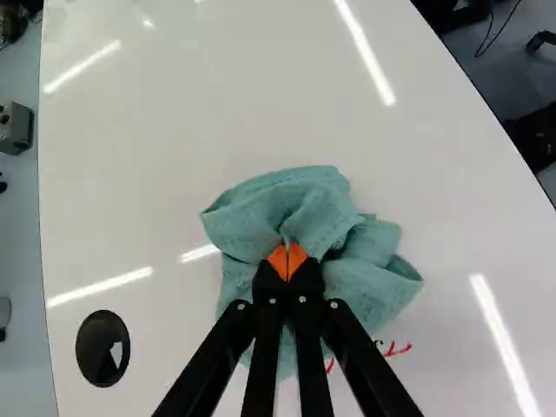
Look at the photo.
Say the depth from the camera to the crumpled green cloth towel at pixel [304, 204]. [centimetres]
17.4 centimetres

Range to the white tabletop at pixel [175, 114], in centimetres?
27.7 centimetres

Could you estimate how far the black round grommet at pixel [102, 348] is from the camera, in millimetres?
237 millimetres

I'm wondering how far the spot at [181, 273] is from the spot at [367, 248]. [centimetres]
20.1 centimetres

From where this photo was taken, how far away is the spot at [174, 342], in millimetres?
223 millimetres

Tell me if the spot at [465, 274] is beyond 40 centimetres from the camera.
No

